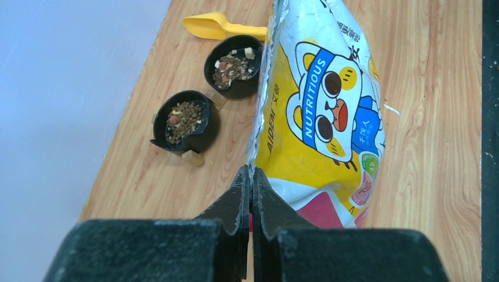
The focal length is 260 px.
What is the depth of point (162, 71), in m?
0.64
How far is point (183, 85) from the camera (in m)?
0.59
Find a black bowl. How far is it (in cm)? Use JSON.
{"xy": [196, 142], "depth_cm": 45.8}
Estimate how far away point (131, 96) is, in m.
0.64
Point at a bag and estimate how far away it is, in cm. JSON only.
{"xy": [316, 146], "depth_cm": 20.9}
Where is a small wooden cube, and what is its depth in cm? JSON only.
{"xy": [191, 157], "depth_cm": 45.7}
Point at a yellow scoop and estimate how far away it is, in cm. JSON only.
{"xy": [210, 26], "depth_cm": 56.6}
